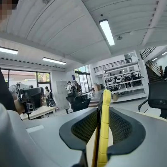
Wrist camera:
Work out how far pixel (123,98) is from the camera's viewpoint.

about 2.68 meters

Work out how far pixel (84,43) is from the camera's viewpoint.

about 2.24 meters

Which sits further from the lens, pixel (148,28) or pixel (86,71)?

pixel (86,71)

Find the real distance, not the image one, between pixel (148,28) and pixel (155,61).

about 4.22 meters

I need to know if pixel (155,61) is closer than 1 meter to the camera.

no

